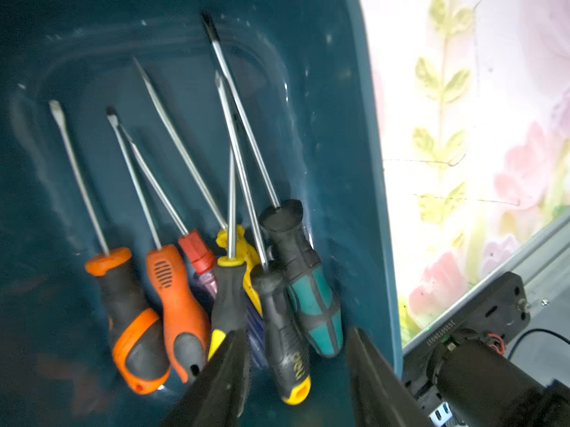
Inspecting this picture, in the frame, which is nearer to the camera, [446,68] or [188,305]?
[188,305]

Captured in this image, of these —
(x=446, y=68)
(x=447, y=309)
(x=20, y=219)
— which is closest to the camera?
(x=20, y=219)

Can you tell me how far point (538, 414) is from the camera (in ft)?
0.496

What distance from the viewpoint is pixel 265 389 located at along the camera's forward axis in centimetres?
17.5

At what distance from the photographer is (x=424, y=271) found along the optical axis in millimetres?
205

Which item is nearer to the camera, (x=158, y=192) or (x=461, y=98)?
(x=158, y=192)

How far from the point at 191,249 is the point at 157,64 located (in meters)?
0.091

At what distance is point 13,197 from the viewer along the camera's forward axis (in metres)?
0.111

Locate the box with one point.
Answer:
(346, 148)

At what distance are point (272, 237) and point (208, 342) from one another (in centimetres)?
6.6

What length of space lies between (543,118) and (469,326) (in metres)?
0.188

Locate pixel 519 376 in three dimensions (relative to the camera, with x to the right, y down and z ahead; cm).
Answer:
(18.1, 11.8, 17.8)

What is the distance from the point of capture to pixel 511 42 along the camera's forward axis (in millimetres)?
173

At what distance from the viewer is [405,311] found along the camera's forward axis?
0.692ft

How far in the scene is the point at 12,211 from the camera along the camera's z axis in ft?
0.363

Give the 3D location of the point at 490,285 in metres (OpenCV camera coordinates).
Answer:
(0.203, 0.067, 0.228)

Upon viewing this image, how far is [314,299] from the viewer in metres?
0.149

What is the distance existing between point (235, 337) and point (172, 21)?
0.138m
